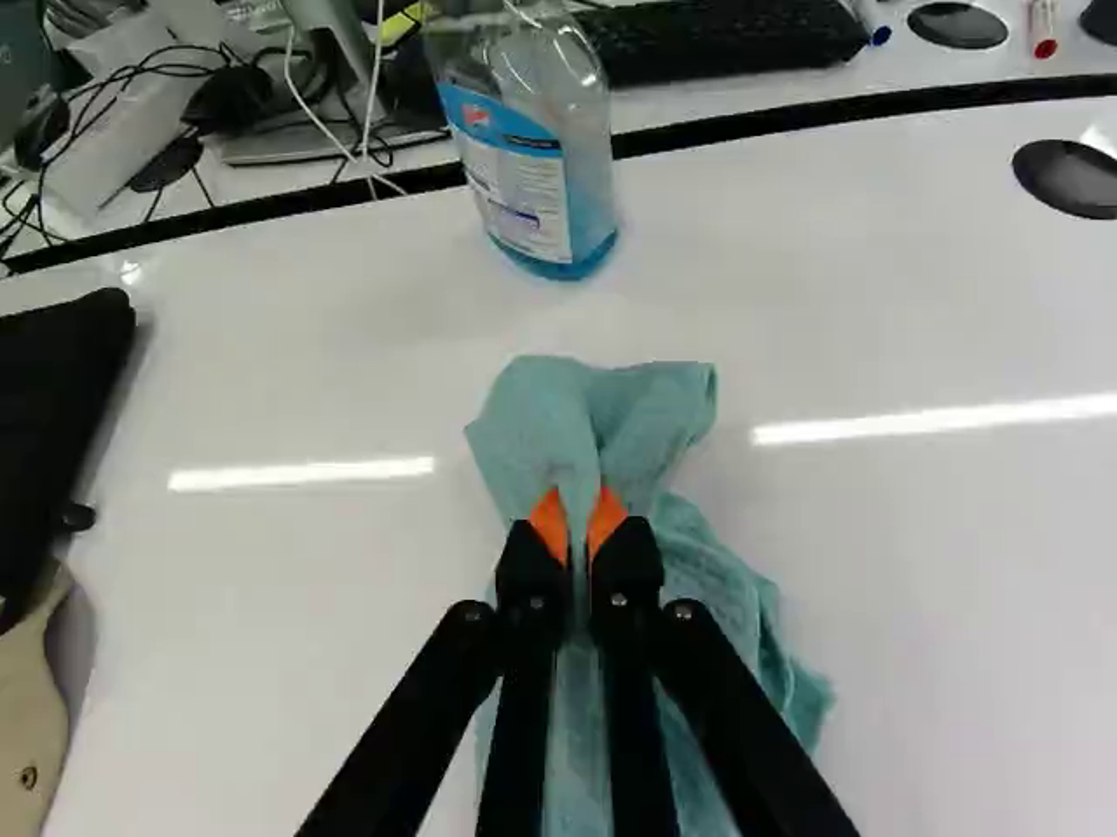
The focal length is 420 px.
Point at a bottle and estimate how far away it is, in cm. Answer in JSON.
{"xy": [513, 61], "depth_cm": 20.6}
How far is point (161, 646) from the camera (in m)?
0.240
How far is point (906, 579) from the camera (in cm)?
20.7
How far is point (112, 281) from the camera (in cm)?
38.5
